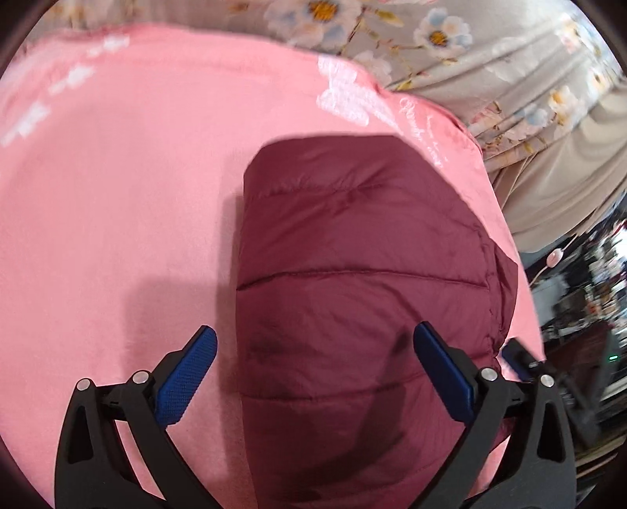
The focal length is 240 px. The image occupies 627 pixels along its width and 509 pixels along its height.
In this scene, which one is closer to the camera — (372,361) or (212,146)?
(372,361)

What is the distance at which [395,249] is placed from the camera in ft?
0.443

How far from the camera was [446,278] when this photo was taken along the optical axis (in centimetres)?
14.7

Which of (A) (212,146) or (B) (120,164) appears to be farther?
(A) (212,146)

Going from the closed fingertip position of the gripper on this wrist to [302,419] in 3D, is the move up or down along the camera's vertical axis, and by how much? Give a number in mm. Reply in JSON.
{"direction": "down", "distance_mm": 44}

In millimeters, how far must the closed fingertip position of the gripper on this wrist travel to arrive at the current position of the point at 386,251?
55

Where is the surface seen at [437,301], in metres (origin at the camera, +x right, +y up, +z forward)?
(0.078, -0.030, 0.136)

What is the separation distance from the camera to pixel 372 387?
0.104 metres

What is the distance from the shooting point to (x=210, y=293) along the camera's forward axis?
168mm

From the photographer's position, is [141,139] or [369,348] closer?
[369,348]

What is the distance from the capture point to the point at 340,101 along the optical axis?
410 millimetres

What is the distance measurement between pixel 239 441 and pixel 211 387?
4.6 centimetres

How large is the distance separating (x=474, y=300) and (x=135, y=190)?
30.6 centimetres

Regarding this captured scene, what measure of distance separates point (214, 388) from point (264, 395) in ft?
0.199

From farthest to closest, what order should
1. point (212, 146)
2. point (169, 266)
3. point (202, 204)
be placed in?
1. point (212, 146)
2. point (202, 204)
3. point (169, 266)

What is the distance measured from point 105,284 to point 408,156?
261 millimetres

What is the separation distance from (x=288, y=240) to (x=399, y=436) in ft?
0.416

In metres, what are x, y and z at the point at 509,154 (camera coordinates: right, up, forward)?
(0.676, 0.338, 0.573)

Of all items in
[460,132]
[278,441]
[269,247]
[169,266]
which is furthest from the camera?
[460,132]

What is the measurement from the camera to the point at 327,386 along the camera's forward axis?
0.330 feet

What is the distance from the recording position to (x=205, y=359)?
0.093 metres

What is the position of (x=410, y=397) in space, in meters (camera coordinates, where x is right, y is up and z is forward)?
(0.054, -0.079, 0.107)

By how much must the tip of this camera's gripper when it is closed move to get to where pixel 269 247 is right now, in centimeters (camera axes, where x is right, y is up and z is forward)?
(-2.5, 3.8, 0.7)

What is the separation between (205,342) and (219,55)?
0.524 meters

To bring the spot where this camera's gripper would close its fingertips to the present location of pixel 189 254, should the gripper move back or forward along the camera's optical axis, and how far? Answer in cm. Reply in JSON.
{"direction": "forward", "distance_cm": 4.4}

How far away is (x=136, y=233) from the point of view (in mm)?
161

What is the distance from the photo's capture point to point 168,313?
0.148 m
